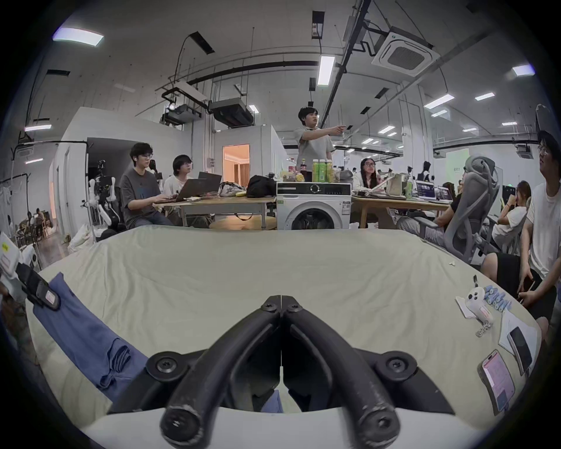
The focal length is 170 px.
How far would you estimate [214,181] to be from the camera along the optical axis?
1.536 meters

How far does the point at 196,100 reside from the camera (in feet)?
12.401

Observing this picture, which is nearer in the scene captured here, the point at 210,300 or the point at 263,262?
the point at 210,300

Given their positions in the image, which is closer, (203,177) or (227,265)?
(227,265)

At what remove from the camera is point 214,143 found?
5748 millimetres

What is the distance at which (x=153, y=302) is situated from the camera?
0.308 m

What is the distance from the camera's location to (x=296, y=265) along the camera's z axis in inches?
21.09

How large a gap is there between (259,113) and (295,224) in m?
7.638

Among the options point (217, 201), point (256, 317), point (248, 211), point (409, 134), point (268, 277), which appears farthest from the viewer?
point (409, 134)

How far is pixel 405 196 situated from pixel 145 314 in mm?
1781

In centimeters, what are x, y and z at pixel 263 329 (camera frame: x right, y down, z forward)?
(-0.8, 5.2, 7.2)

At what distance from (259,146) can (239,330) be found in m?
6.479

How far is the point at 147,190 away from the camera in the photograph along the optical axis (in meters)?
1.286

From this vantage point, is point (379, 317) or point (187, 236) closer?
point (379, 317)

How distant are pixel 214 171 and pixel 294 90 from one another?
4975 millimetres

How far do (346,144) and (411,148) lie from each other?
3699 millimetres

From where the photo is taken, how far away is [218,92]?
186.50 inches

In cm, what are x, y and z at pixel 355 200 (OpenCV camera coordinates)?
(58.5, -18.9, 119.9)

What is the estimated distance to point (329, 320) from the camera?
0.965 ft

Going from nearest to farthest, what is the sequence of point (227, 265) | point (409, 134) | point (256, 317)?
1. point (256, 317)
2. point (227, 265)
3. point (409, 134)

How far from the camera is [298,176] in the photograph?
135.3 centimetres

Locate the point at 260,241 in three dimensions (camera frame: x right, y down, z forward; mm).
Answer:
(-95, 79, 795)

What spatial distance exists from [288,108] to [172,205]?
25.602ft
